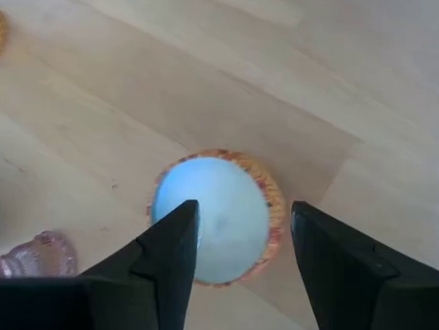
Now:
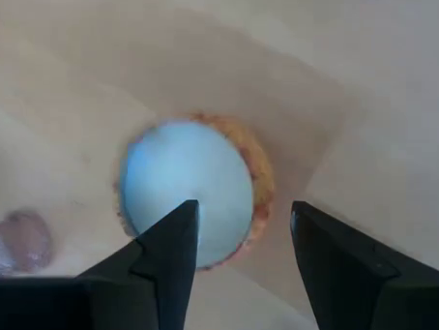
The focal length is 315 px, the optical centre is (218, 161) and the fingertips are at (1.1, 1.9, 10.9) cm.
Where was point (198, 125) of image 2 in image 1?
[222, 160]
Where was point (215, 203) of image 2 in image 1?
[235, 226]
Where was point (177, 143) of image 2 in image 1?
[207, 176]
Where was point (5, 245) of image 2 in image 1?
[35, 262]
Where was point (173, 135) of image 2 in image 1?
[201, 168]
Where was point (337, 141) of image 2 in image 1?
[339, 177]
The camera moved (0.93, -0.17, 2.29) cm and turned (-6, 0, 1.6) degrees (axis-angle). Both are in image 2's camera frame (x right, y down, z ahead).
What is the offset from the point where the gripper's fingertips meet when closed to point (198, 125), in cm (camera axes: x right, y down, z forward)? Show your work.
In image 1: (222, 160)
Lens distortion: small
Without the rotation = (222, 160) rotated by (6, 0, -1.6) degrees = (222, 127)
Shift in x = 222 − 198 = 24 px
Pixels from centre = 222 − 218 = 4 px
Depth = (focal length × move right − pixels from centre × move ahead) / shift = (315 × 0.93 − 4 × 2.29) / 24 = (292.95 − 9.16) / 24 = 283.79 / 24 = 11.8 cm
Right of the camera = (x − centre x) × depth / focal length = (198 − 218) × 11.8 / 315 = -0.7 cm
Down from the camera = (y − centre y) × depth / focal length = (125 − 161) × 11.8 / 315 = -1.3 cm
From the fingertips = (right, down, depth) − fingertips = (-0.7, -1.3, 11.8) − (1.1, 1.9, 10.9) = (-1.8, -3.2, 0.9) cm
Would the fingertips close on that exact spot? no
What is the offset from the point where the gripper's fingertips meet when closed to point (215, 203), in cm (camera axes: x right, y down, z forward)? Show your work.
In image 1: (235, 226)
Lens distortion: small
Without the rotation = (235, 226) rotated by (6, 0, -1.6) degrees = (236, 192)
Shift in x = 236 − 215 = 21 px
Pixels from centre = 236 − 218 = 18 px
Depth = (focal length × move right − pixels from centre × move ahead) / shift = (315 × 0.93 − 18 × 2.29) / 21 = (292.95 − 41.22) / 21 = 251.73 / 21 = 12.0 cm
Right of the camera = (x − centre x) × depth / focal length = (215 − 218) × 12.0 / 315 = -0.1 cm
Down from the camera = (y − centre y) × depth / focal length = (203 − 161) × 12.0 / 315 = 1.6 cm
From the fingertips = (right, down, depth) − fingertips = (-0.1, 1.6, 12.0) − (1.1, 1.9, 10.9) = (-1.2, -0.3, 1.1) cm
Would the fingertips close on that exact spot? maybe
